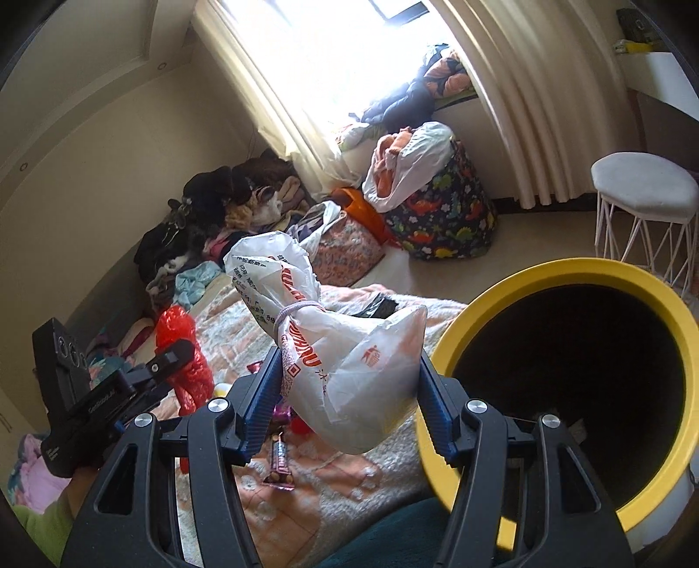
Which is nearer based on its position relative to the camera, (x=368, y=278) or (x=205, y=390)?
(x=205, y=390)

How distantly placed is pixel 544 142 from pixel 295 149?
159.1 cm

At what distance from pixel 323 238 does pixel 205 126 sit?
6.567ft

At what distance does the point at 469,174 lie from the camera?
1.008m

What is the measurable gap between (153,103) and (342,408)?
3169 millimetres

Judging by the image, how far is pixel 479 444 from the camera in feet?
0.187

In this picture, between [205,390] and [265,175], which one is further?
[265,175]

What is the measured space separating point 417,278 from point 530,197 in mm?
674

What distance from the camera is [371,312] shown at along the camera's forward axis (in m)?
0.341

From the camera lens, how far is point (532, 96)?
634 mm

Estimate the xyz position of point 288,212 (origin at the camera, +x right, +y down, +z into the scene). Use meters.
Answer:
(-0.417, -0.527, 1.812)

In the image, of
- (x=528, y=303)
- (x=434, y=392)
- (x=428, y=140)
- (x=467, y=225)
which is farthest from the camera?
(x=467, y=225)

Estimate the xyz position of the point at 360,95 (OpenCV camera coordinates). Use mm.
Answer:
(101, -1555, 1777)

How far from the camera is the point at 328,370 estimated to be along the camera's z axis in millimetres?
101

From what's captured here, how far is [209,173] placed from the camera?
161.3cm

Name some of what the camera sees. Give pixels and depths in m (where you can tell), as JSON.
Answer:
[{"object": "yellow-rimmed trash bin", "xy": [568, 375], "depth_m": 0.239}, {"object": "white stool", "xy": [641, 196]}, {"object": "purple candy bar wrapper", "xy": [280, 463], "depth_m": 0.219}, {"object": "dinosaur-print basket", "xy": [441, 219], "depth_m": 1.041}]

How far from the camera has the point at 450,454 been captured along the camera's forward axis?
0.202 ft

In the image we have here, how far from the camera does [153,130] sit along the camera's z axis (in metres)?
1.762
